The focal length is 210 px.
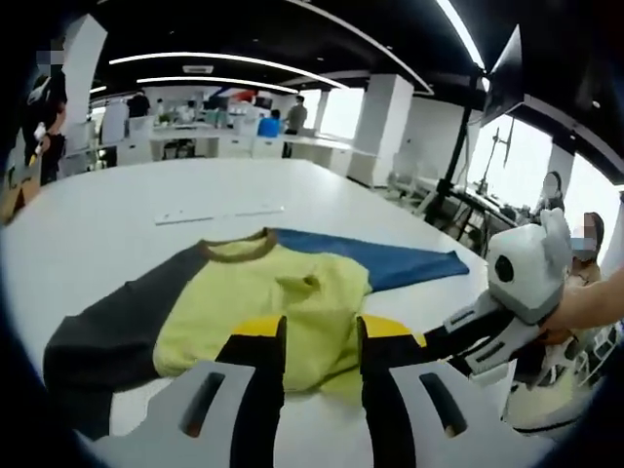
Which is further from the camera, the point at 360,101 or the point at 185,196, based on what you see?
the point at 360,101

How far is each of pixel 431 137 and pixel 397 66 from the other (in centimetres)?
172.9

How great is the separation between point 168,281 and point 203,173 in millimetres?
546

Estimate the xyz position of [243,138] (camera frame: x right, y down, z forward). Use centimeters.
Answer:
(-85.7, -102.4, 202.6)

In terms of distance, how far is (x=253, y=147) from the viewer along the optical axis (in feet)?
7.00

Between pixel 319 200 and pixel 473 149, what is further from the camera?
pixel 473 149

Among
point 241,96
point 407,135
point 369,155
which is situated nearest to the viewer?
point 369,155

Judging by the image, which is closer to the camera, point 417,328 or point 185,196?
point 417,328

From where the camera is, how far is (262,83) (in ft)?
15.99

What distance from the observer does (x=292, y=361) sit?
0.486 ft

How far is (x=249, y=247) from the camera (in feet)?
1.04

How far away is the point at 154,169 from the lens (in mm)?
594

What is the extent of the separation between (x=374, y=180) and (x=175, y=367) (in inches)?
163.67

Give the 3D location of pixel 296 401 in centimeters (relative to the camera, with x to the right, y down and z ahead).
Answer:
(-2.0, 14.6, 13.3)

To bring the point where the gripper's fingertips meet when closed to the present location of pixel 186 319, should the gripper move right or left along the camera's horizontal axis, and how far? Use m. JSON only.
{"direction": "left", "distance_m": 0.139}

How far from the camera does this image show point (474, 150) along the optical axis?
3.17m

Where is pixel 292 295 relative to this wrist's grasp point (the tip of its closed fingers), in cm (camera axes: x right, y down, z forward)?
(-2.9, 2.1, 9.5)

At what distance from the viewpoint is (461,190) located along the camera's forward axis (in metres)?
0.62

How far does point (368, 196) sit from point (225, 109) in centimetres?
568.7

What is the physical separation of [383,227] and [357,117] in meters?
4.84

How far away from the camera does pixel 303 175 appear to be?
82.3cm

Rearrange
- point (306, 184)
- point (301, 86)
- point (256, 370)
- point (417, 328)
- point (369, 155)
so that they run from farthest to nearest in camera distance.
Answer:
point (301, 86), point (369, 155), point (306, 184), point (417, 328), point (256, 370)

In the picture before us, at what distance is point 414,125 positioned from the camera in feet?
13.05

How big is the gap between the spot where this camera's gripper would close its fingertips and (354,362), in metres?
0.09

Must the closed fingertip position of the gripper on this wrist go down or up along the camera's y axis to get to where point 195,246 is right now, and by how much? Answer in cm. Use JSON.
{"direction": "up", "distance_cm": 2.7}

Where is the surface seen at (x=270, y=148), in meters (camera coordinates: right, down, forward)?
(-0.589, -0.973, 2.260)

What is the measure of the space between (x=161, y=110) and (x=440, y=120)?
22.193 feet
